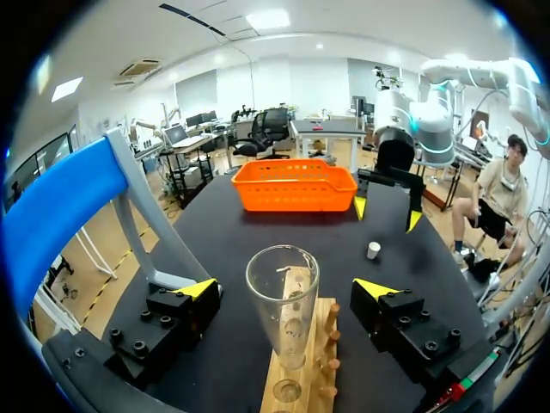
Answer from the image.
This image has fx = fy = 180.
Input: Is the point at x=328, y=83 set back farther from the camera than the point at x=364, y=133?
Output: Yes
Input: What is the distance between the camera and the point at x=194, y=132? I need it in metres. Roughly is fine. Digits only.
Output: 4.4
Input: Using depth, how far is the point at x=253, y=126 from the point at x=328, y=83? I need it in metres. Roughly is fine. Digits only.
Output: 3.4
